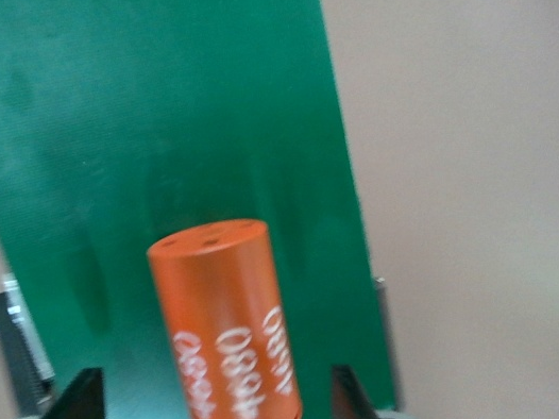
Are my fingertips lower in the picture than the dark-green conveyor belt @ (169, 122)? Yes.
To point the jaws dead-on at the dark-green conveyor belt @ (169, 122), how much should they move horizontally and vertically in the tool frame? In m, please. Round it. Left 0.02 meters and up 0.10 meters.
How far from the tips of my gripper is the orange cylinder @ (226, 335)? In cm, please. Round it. 3 centimeters.
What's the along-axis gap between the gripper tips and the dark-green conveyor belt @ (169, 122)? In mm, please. 7 millimeters.
